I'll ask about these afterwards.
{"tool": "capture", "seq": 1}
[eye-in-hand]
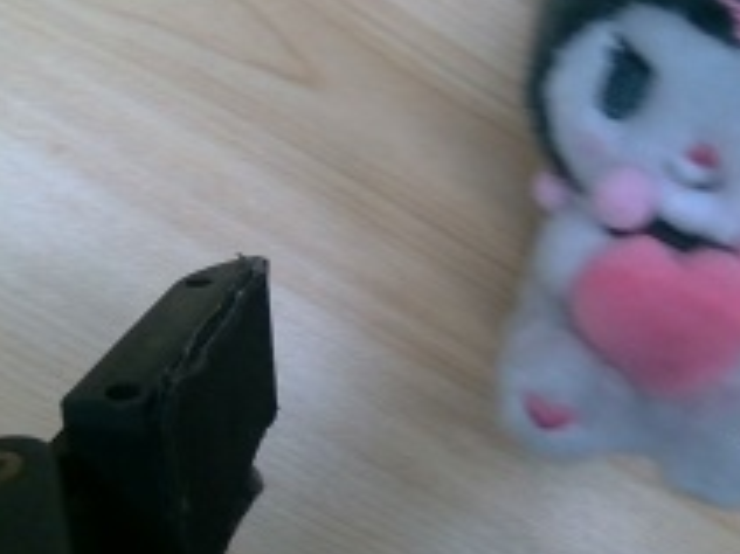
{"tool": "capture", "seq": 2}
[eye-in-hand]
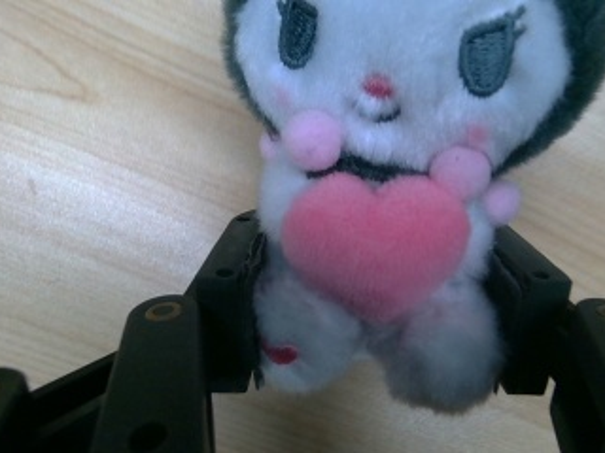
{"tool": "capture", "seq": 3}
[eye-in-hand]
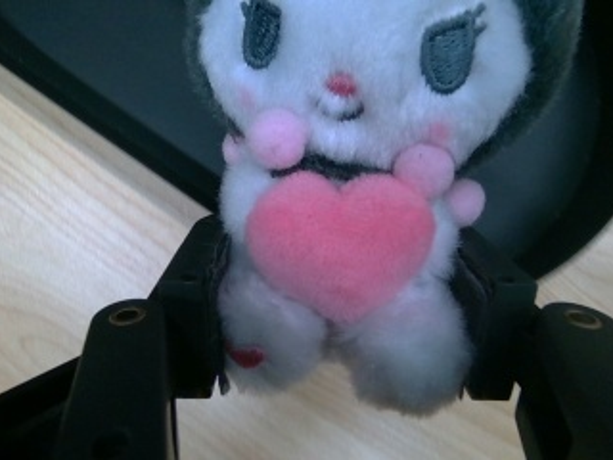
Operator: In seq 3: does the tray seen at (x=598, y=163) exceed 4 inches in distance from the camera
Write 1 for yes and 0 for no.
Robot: 1
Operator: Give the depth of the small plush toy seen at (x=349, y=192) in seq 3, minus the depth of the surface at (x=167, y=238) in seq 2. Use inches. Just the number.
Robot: -2.2
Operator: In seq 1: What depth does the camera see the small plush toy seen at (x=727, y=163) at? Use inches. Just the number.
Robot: 4.4
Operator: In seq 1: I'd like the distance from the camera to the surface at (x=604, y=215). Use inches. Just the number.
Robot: 4.7
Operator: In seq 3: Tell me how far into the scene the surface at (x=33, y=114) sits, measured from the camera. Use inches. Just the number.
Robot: 6.6
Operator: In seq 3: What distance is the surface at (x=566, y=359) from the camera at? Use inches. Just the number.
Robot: 2.3
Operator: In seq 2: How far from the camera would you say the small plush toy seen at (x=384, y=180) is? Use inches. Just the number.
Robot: 2.4
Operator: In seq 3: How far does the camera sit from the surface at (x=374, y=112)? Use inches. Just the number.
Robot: 2.3
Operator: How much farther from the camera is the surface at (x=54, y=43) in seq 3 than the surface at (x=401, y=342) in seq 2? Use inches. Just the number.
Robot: 3.9
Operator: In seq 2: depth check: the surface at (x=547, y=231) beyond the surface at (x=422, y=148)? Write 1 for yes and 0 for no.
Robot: 1
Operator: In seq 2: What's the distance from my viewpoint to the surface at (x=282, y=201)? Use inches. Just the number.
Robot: 2.6
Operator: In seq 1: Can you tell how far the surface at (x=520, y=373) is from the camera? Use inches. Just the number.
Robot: 4.9
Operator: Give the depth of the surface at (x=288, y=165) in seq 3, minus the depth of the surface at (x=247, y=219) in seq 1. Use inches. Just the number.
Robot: -4.1
